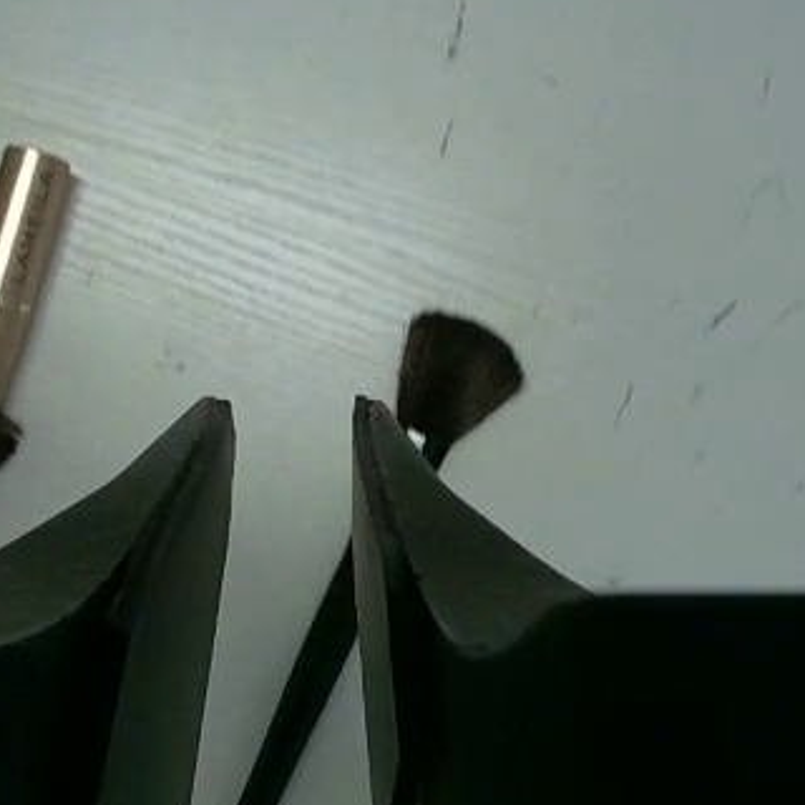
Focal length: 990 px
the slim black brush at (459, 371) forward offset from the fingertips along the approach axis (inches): 3.9
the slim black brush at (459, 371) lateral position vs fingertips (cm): right by 4.5
